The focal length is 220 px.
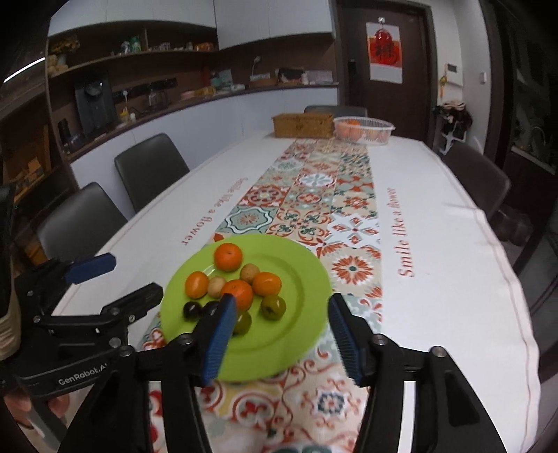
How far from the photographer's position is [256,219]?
403mm

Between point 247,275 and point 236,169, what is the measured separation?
45.7cm

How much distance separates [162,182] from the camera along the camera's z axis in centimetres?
94.1

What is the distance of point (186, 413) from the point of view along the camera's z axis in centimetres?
4.3

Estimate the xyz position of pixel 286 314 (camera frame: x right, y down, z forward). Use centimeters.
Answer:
(0.5, 8.6, 23.9)

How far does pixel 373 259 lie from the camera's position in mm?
297

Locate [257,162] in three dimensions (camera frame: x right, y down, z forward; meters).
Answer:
(-0.078, -0.245, 0.647)

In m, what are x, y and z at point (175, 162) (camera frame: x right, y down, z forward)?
(-0.573, -0.416, 1.003)

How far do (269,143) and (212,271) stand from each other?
68.9 centimetres

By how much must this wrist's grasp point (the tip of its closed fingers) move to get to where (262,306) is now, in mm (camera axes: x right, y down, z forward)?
(-24, 37, 100)

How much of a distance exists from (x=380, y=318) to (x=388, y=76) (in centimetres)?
228.1

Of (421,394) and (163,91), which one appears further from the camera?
(163,91)

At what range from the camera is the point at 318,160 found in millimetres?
618

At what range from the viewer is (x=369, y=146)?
0.722 metres

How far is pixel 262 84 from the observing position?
5.204 ft

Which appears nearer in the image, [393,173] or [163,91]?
[393,173]

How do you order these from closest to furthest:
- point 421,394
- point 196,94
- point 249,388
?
point 421,394, point 249,388, point 196,94

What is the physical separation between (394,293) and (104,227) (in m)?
0.930

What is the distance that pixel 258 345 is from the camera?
0.688ft

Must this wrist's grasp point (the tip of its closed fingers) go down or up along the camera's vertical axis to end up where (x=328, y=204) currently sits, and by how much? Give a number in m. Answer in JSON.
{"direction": "up", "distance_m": 0.107}

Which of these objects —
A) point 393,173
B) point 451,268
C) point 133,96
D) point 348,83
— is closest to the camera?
point 451,268

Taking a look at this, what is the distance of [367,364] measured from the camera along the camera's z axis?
68mm

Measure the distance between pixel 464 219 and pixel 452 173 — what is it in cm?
29.3

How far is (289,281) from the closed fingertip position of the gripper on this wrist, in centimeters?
14.8

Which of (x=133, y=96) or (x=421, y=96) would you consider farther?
(x=421, y=96)

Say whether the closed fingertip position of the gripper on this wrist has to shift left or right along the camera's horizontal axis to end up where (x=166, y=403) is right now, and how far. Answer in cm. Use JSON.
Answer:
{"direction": "left", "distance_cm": 3.6}

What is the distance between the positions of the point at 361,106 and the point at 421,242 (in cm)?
205.9
